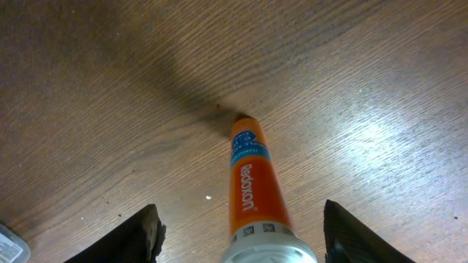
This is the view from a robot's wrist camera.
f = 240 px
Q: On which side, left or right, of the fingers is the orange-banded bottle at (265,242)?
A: right
